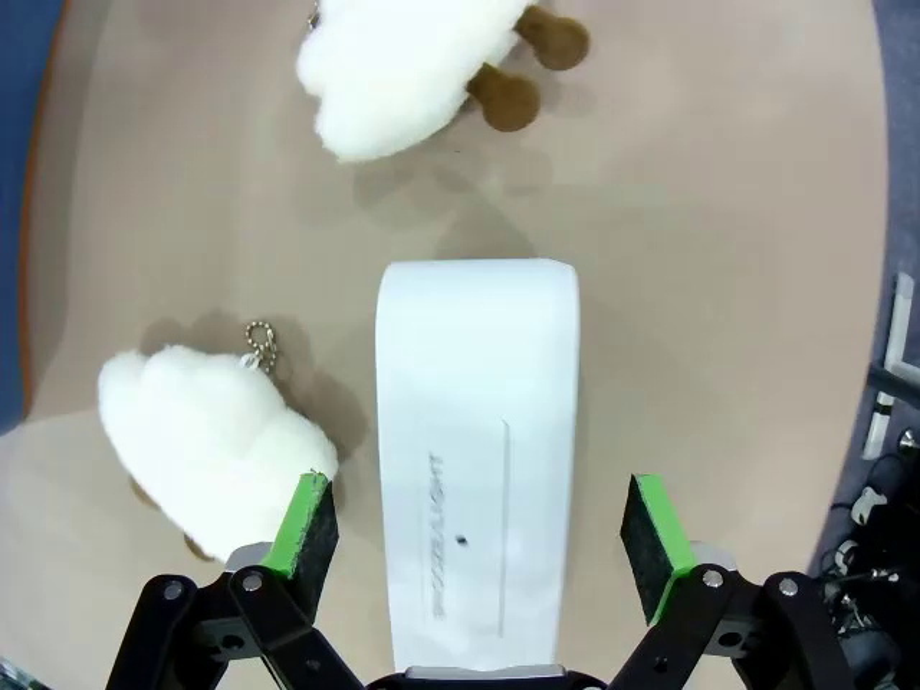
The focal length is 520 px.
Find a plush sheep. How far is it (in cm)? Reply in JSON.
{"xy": [209, 439], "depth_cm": 16.4}
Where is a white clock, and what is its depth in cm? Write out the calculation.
Position in the image: (477, 433)
Endpoints: (380, 472), (571, 472)
Size in pixels = 571 - 380 = 191 px
Physical size ≈ 4.7 cm
Depth = focal length · physical size / size in pixels = 520 · 4.7 / 191 = 12.8 cm
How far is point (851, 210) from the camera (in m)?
0.170
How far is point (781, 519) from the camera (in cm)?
19.6
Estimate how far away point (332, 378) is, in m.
0.194
